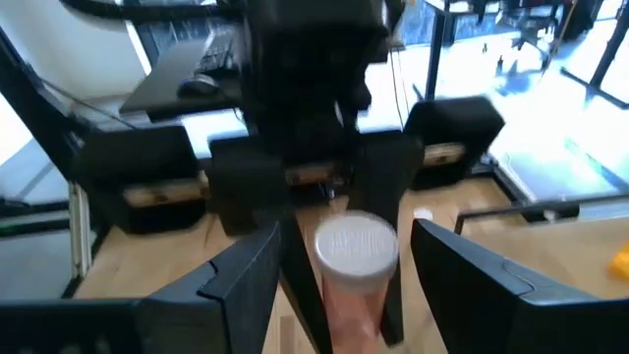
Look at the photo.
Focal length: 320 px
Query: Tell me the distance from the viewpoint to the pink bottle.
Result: 99 millimetres
